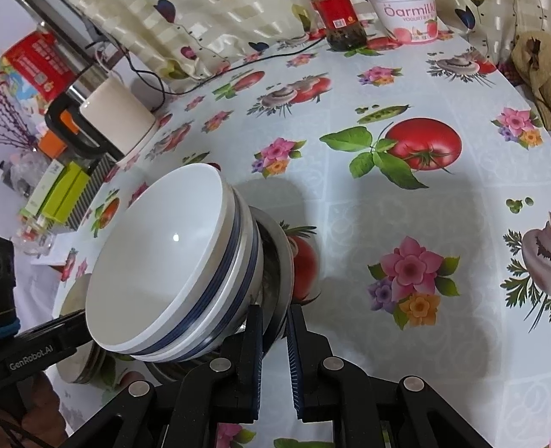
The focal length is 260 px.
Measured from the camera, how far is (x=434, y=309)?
125mm

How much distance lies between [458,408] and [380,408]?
83mm

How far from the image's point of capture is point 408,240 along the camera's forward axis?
154 millimetres

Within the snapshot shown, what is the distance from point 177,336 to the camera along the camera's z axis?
90 millimetres

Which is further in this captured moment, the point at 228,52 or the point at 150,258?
the point at 228,52

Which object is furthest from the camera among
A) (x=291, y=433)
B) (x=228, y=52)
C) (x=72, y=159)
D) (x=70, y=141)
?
(x=72, y=159)

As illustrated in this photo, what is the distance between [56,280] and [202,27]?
47.77 inches

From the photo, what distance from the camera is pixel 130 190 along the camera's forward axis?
16.17 inches

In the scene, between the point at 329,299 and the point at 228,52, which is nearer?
the point at 329,299

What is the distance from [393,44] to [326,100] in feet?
0.582

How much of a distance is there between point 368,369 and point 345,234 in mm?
92

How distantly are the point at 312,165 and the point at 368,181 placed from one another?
56mm

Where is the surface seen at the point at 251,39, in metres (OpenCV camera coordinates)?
(-0.049, -0.405, 0.470)

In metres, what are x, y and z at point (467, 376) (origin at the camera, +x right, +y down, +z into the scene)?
(0.104, 0.079, 0.094)

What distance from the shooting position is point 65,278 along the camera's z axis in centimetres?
40.2

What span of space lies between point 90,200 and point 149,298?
55.6 cm

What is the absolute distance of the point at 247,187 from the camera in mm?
255

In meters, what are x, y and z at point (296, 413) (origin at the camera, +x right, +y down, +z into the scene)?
(0.013, 0.113, 0.127)

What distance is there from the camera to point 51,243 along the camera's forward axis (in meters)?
0.604

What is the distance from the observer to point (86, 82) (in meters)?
0.387

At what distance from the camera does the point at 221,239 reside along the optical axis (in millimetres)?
96

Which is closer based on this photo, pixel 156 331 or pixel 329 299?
pixel 156 331

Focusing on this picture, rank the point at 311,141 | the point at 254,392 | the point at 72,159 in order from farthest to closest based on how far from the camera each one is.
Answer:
the point at 72,159 > the point at 311,141 > the point at 254,392
